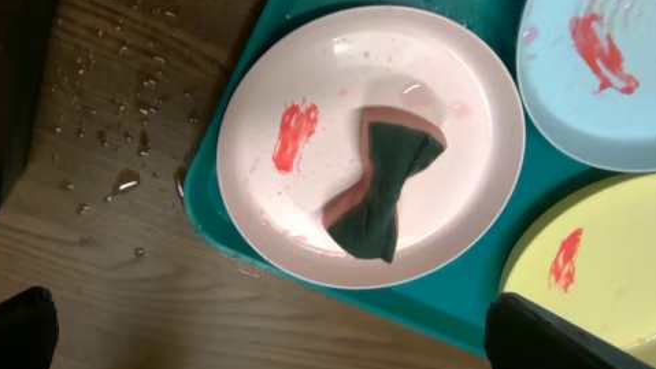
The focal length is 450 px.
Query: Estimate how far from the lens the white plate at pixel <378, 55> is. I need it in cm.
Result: The white plate at pixel <378, 55> sits about 26.3 cm away.
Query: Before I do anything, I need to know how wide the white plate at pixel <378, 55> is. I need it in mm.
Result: That'd be about 186 mm.
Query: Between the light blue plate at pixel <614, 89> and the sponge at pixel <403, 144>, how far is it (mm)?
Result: It's about 139 mm.
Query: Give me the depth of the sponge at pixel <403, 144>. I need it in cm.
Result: About 25.5 cm.
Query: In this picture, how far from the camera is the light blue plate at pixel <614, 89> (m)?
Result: That's 0.270 m.
